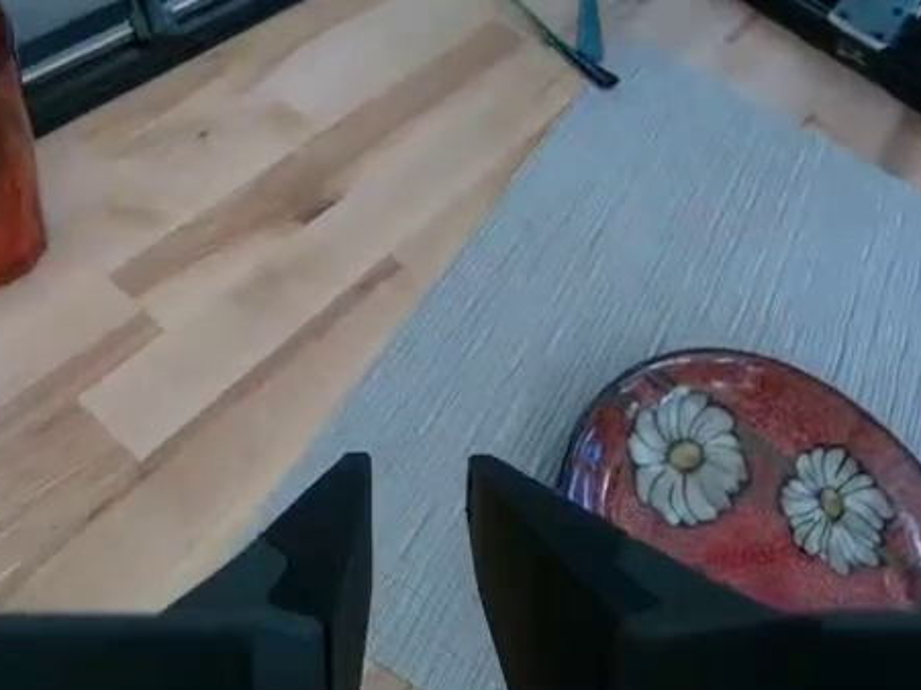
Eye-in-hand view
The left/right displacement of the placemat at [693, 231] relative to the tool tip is 20 cm to the right.
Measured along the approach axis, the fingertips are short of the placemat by 34 cm.
